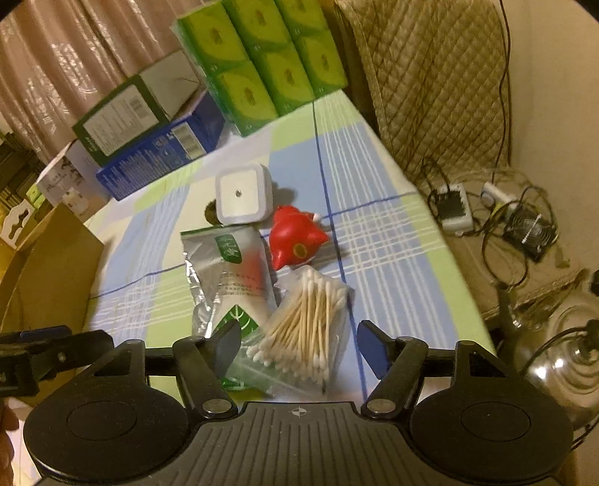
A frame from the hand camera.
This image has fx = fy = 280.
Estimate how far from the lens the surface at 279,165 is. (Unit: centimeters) 37.7 centimeters
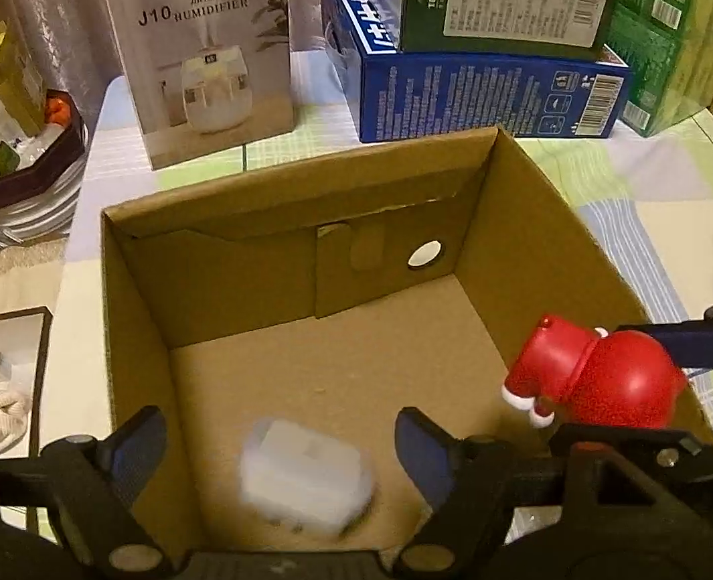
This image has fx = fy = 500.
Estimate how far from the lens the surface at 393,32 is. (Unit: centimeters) 36.6 centimeters
